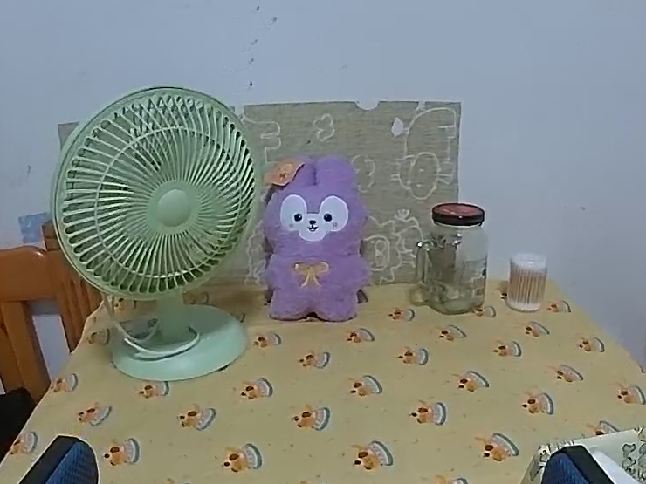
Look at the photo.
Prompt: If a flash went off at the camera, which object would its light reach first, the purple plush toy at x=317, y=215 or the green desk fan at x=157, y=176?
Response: The green desk fan.

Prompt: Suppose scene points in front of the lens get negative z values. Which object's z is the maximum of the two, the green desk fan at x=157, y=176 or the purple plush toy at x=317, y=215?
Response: The green desk fan.

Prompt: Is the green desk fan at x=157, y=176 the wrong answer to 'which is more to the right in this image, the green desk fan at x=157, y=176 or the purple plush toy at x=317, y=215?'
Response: Yes.

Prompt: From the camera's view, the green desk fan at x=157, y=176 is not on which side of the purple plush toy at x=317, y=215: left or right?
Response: Right.

